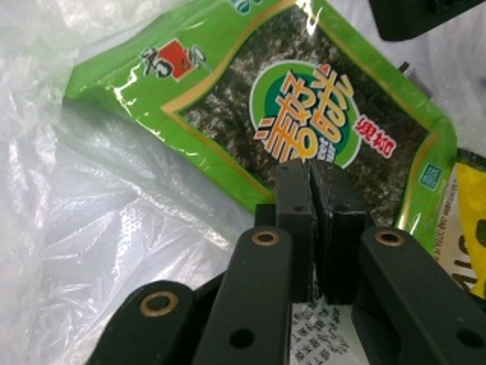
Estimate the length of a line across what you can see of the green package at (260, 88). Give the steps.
Physical span ≈ 13.9 cm
Edge pixels: (154, 22), (440, 202)
Apparent span = √((440 - 154)² + (202 - 22)²) = 338 px
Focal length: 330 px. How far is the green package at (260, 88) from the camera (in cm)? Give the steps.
Depth = focal length × physical span / apparent span = 330 × 13.9 / 338 = 13.6 cm
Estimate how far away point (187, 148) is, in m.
0.106
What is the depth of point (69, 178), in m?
0.110
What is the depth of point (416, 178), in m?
0.143
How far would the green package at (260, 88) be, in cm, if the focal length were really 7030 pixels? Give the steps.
Depth = focal length × physical span / apparent span = 7030 × 13.9 / 338 = 289.1 cm
